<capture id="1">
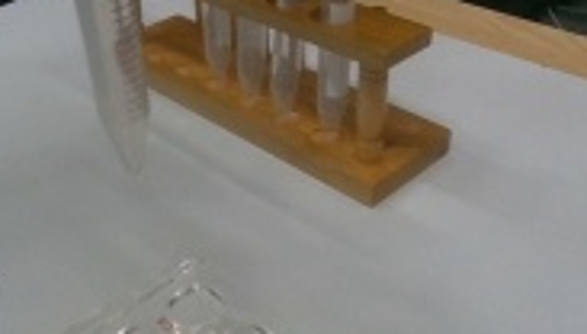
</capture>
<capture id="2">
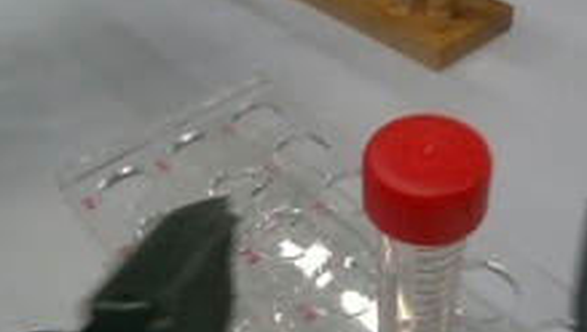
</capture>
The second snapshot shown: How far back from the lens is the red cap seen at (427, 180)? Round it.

0.09 meters

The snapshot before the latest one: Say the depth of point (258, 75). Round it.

0.41 meters

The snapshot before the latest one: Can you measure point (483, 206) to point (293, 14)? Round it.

0.13 meters

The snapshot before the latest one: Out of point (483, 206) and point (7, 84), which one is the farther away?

Point (7, 84)

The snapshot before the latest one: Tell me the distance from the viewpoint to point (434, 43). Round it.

0.50 meters

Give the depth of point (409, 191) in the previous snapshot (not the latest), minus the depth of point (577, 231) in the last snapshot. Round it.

0.14 meters

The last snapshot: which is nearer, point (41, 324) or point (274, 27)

Point (41, 324)

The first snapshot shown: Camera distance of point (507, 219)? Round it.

0.35 meters

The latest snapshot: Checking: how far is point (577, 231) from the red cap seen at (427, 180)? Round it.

0.18 meters

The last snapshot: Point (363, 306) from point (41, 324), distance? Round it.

0.15 meters

